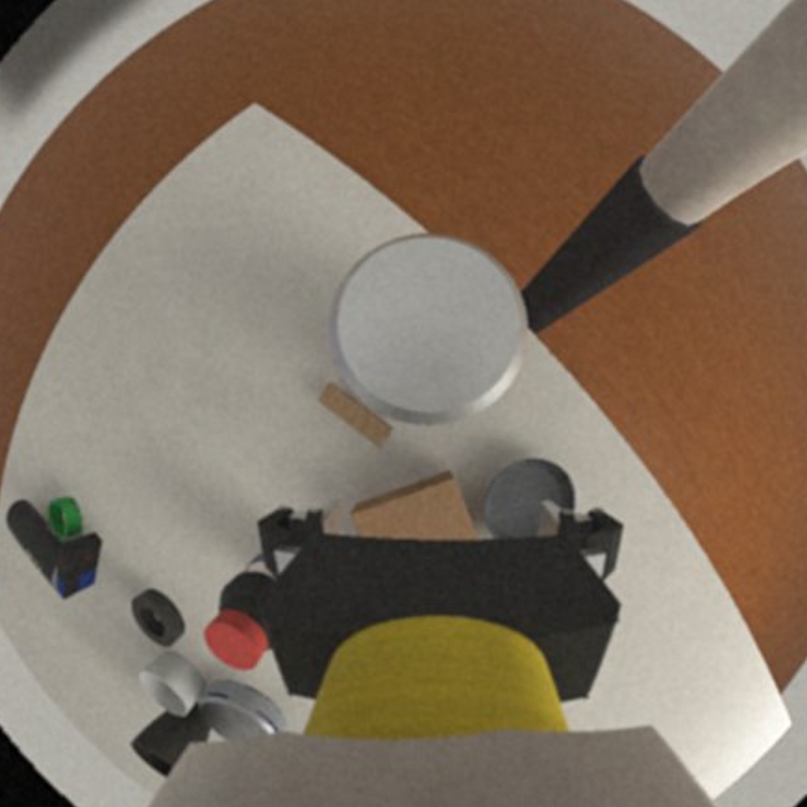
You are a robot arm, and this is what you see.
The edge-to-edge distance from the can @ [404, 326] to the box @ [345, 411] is 1.0cm.
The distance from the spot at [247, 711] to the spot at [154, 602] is 12.5cm.
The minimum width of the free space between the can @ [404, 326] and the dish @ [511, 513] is 5.1cm.
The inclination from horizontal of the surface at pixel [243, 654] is 0 degrees.
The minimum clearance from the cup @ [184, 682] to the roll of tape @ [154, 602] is 2.1cm.
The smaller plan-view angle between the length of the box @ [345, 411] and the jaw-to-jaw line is 35 degrees.
